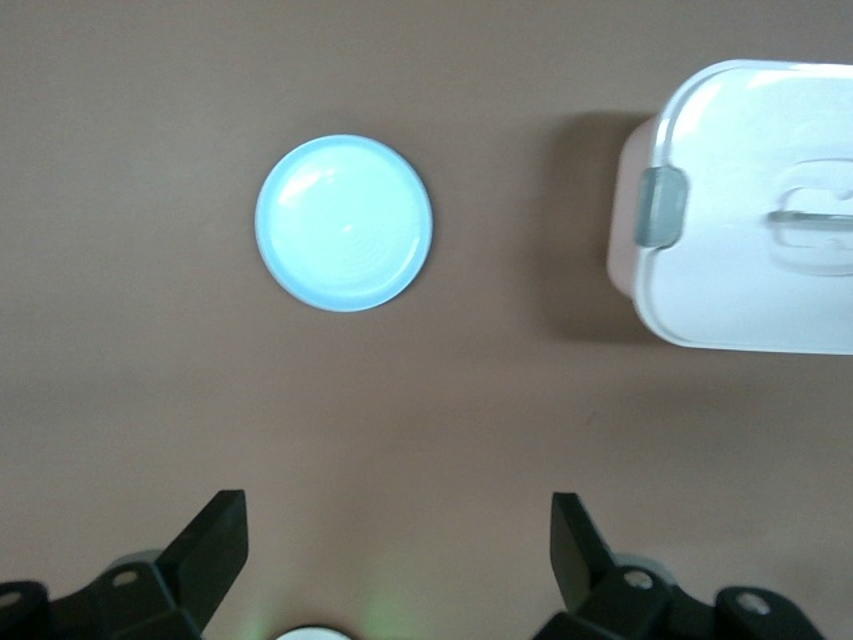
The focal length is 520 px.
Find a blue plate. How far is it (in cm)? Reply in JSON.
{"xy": [344, 214], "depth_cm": 55.7}
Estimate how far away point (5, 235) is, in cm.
55.6
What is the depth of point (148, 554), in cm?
65.3
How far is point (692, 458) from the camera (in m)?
0.652
